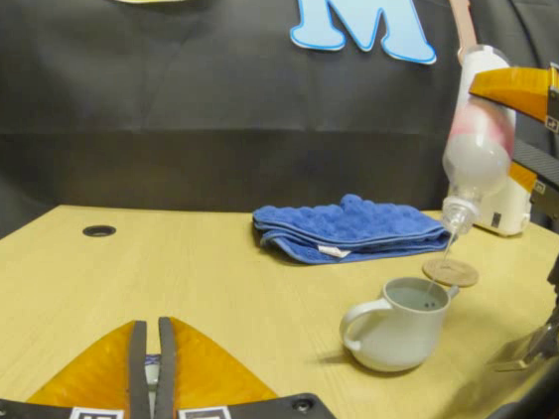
<question>Estimate the camera's range to the point at (233, 99).</question>
<answer>57.2 cm</answer>
<question>What's the camera depth reading for the point at (152, 134)?</question>
<answer>55.1 cm</answer>
<question>Are the camera and the point at (153, 33) separated by more than 30 cm?</question>
<answer>Yes</answer>
<question>how far the point at (13, 11) from the point at (233, 99)</question>
<answer>53.2 cm</answer>
<question>I'd like to know the distance between the point at (104, 175) and the point at (152, 134).</question>
<answer>13.7 cm</answer>
<question>Under 20 cm from the camera, the point at (13, 11)?</question>
<answer>No</answer>
<question>Give me the range from the camera to the point at (93, 149).</question>
<answer>52.8 cm</answer>
<question>Quick check: how far is the point at (93, 149) from the point at (153, 33)?</question>
<answer>29.5 cm</answer>
